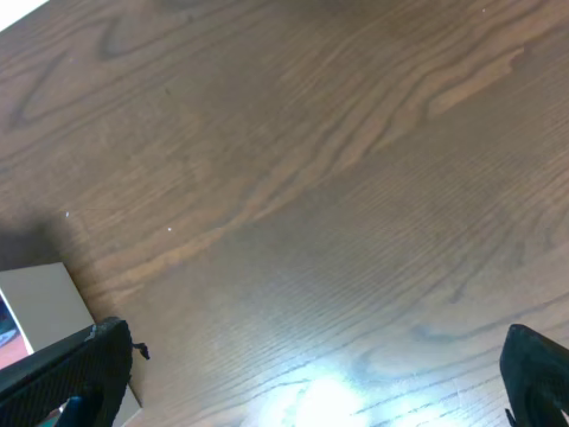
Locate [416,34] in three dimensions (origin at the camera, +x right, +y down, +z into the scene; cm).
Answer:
(14.2, -19.1, 40.1)

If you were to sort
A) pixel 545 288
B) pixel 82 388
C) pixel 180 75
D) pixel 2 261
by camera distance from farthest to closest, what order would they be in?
pixel 2 261, pixel 180 75, pixel 545 288, pixel 82 388

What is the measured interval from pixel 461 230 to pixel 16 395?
39.7 centimetres

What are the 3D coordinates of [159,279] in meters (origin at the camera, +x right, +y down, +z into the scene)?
(-0.139, 0.074, 0.443)

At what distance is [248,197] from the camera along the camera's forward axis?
1.404 feet

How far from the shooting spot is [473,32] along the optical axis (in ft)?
1.283

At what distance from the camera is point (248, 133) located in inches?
16.90

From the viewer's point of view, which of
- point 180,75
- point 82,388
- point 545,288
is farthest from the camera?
point 180,75

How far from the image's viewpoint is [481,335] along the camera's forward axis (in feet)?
1.261

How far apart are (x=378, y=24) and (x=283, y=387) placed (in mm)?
406

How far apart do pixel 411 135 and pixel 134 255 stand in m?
0.335

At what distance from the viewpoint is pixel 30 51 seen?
0.473 m

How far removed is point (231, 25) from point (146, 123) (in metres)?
0.147

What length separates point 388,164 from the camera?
0.403 metres

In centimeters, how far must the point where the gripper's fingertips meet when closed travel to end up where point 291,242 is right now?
32.4

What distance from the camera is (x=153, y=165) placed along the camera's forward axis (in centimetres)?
44.6

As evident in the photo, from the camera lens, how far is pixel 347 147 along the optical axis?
0.411 m

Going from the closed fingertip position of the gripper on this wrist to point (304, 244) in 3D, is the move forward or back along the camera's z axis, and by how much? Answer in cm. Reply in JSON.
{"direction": "forward", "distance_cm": 32.2}

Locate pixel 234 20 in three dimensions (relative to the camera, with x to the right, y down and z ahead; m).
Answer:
(-0.056, -0.216, 0.434)

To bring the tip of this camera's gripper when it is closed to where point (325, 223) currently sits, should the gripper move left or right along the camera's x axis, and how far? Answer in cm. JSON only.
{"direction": "right", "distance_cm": 3.8}

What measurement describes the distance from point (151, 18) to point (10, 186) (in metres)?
0.258

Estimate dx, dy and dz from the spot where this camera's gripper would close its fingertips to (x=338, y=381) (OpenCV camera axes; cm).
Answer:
(5.1, 14.5, 31.3)

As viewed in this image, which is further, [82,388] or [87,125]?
[87,125]

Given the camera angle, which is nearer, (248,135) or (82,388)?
(82,388)

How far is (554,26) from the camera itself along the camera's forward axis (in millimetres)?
378

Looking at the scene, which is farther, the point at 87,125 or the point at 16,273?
the point at 87,125

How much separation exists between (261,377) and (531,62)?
44.2 cm
